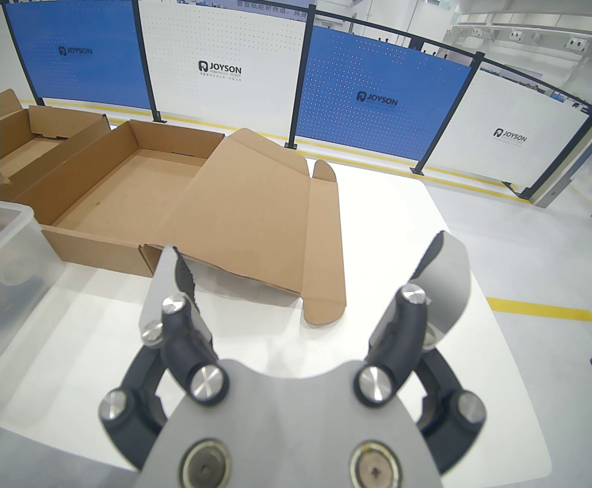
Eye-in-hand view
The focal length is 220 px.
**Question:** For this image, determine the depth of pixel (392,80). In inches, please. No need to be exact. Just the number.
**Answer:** 77

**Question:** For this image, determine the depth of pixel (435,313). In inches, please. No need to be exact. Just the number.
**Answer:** 3

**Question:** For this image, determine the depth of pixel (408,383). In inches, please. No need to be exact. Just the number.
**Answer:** 10

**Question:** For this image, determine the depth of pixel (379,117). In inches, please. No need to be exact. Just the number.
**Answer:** 87

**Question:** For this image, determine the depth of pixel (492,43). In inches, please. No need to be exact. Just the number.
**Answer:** 95

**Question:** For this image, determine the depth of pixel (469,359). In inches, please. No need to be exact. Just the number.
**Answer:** 11

